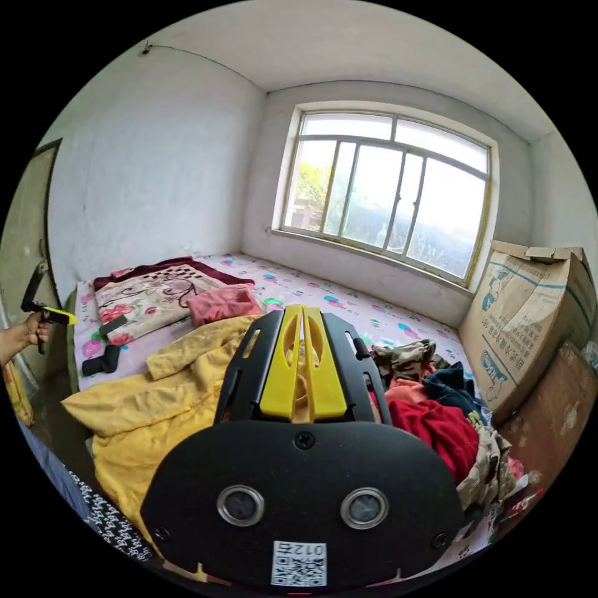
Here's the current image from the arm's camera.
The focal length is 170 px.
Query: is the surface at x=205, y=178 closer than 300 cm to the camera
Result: Yes.
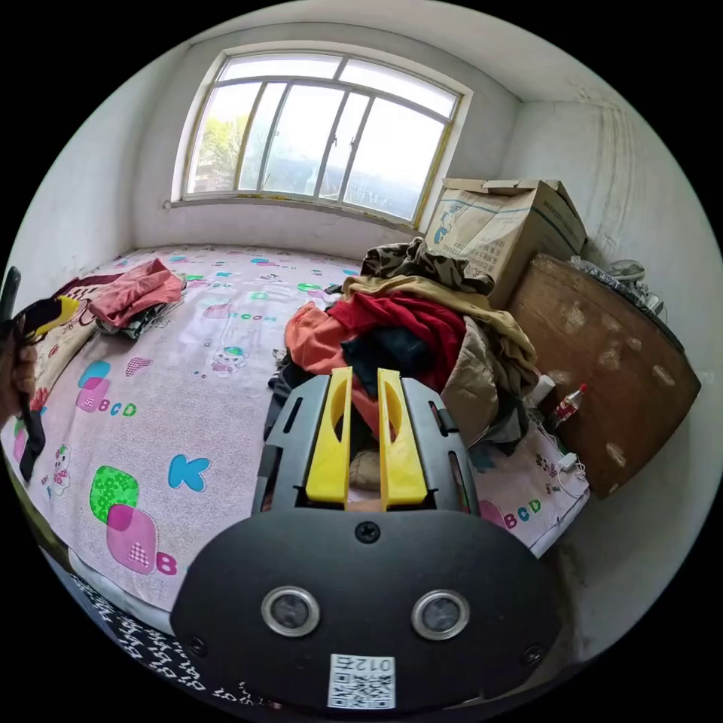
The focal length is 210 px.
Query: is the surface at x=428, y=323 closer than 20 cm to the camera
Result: No.
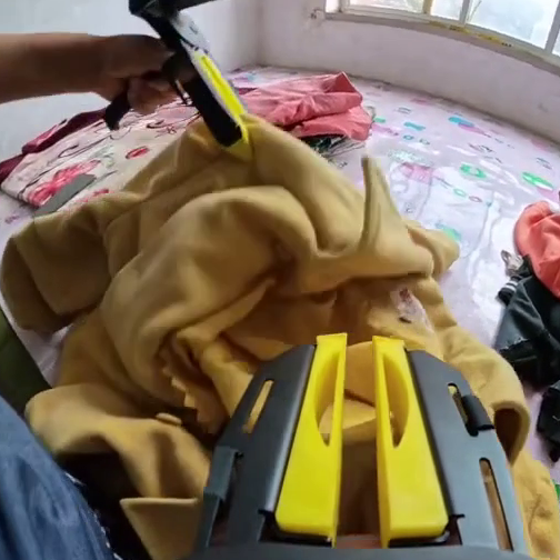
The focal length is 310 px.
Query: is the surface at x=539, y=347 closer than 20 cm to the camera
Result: No.
